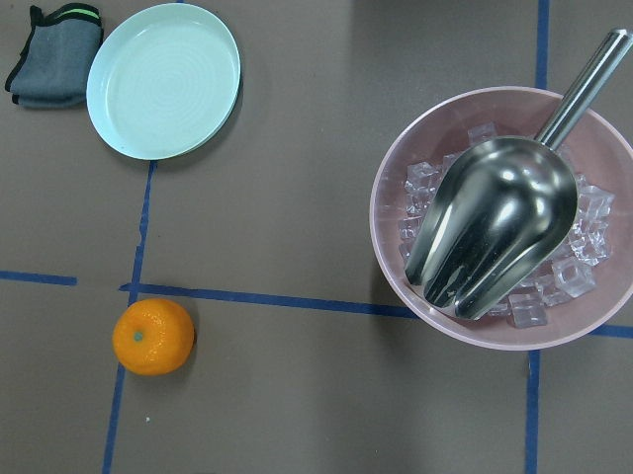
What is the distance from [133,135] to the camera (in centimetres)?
51.9

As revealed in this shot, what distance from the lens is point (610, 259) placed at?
1.167 ft

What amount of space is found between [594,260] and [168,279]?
1.311 ft

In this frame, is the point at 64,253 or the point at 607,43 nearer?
the point at 607,43

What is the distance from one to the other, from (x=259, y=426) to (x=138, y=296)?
187 millimetres

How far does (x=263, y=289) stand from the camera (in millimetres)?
465

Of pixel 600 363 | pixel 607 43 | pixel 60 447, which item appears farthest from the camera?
pixel 60 447

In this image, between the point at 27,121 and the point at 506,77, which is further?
the point at 27,121

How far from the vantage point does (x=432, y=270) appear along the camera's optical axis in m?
0.36

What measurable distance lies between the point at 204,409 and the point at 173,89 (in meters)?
0.35

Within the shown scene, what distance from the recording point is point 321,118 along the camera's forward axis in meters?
0.48

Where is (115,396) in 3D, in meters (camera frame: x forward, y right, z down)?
(0.478, -0.212, 0.169)

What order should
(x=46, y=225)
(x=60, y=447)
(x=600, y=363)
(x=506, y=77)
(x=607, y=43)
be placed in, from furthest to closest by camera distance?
(x=46, y=225) > (x=60, y=447) > (x=506, y=77) > (x=600, y=363) > (x=607, y=43)

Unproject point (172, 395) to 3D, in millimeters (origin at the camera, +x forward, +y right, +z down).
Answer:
(465, -148, 163)

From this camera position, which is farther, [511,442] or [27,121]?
[27,121]

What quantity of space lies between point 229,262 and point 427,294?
0.21m

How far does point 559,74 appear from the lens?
17.39 inches

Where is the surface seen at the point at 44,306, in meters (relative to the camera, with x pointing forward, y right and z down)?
(0.512, -0.307, 0.080)

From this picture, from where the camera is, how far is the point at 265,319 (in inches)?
18.09

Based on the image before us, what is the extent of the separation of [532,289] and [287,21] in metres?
0.38

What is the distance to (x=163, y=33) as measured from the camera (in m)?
0.54

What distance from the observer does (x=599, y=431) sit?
1.269ft

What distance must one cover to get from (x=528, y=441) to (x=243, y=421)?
0.26 m
